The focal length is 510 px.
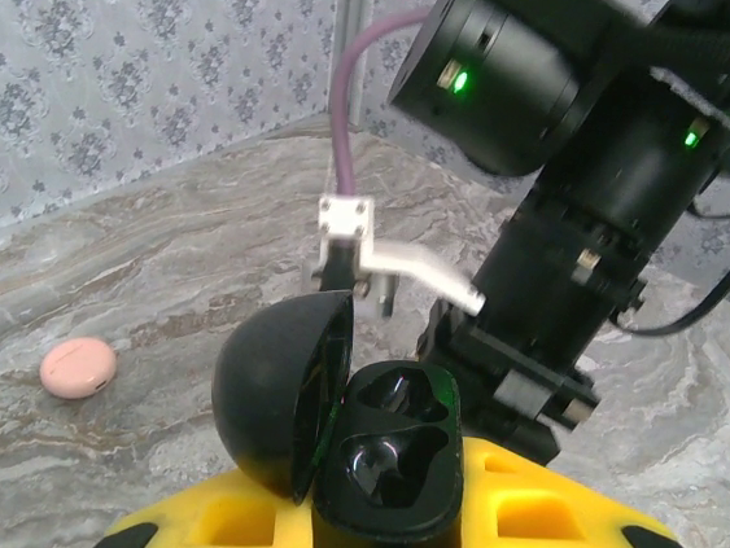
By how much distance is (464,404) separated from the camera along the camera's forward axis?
0.199 m

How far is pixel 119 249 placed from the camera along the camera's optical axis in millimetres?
503

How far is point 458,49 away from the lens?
16.6 cm

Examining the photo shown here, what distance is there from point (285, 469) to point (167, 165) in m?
0.662

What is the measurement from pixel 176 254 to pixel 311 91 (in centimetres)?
42.5

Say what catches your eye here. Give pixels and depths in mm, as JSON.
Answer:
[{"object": "charging case", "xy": [389, 490], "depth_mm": 73}]

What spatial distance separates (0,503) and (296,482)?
0.345 meters

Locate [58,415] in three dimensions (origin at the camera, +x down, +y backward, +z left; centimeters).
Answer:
(10.0, -36.0, 21.6)

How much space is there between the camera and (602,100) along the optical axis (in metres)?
0.189

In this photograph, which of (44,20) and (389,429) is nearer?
(389,429)

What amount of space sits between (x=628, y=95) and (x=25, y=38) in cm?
51.7

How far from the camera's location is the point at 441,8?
173 millimetres

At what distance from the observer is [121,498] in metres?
0.322

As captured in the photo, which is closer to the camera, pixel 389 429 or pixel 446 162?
pixel 389 429

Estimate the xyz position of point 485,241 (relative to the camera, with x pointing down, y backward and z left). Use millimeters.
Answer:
(-38, -600, -143)

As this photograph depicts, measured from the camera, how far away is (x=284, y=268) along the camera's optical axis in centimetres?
51.4

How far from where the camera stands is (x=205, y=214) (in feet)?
1.859

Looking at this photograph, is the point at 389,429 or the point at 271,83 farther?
the point at 271,83
